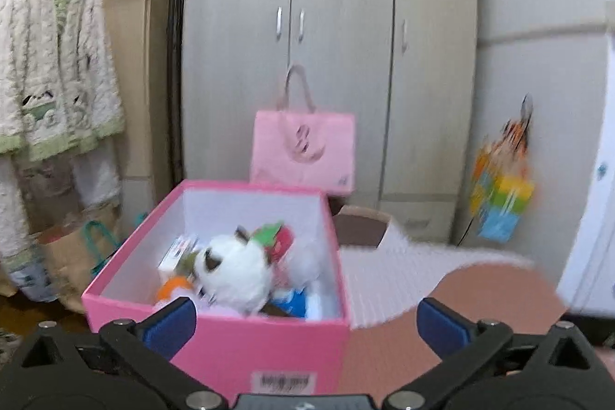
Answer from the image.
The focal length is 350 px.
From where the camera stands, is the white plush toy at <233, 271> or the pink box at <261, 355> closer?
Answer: The pink box.
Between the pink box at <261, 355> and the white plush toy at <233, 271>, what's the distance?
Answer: 100 millimetres.
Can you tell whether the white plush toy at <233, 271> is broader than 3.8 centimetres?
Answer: Yes.
